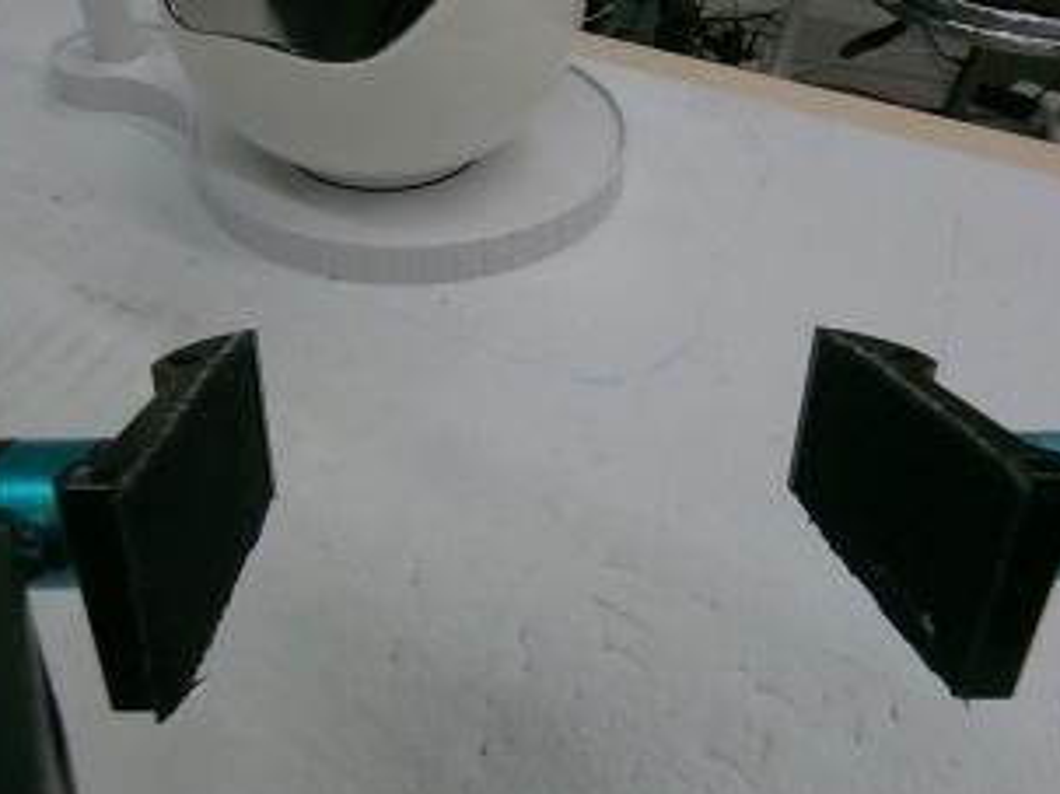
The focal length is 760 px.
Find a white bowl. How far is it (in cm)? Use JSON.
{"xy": [383, 120], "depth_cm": 21.7}
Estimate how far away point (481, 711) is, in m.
0.157
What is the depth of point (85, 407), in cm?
21.1
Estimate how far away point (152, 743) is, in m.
0.152
